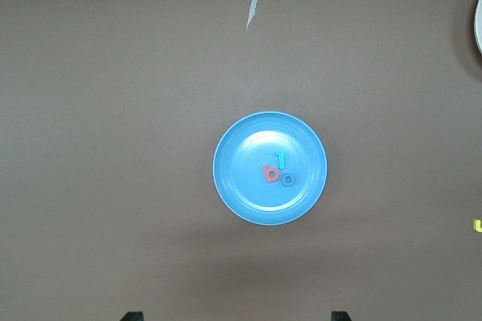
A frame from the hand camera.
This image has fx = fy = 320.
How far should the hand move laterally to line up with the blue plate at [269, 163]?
2.9 centimeters to the right.
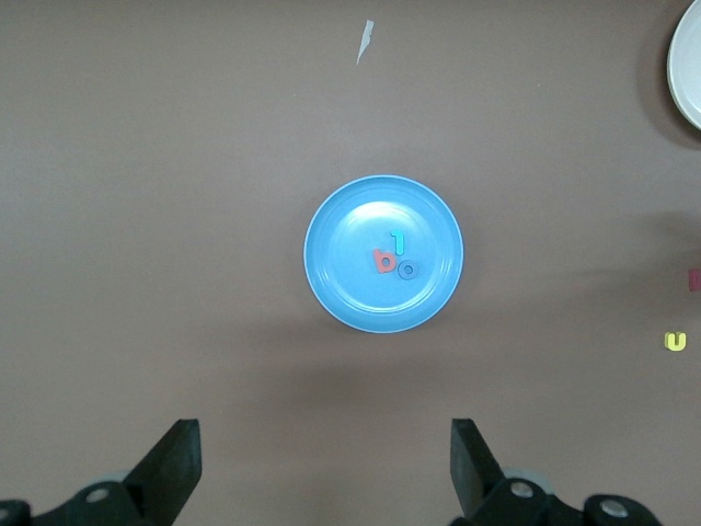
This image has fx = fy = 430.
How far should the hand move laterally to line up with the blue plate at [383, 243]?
4.8 centimeters to the right.
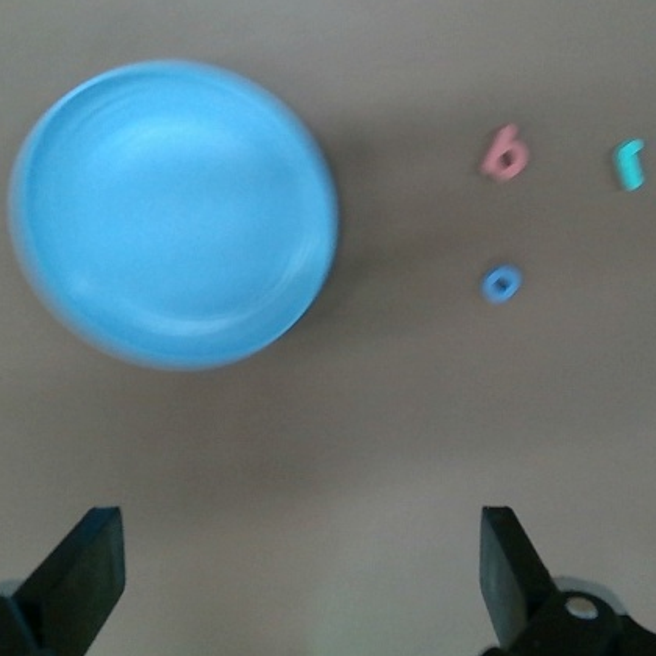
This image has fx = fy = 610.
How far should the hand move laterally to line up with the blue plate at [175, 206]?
9.9 centimeters to the left.
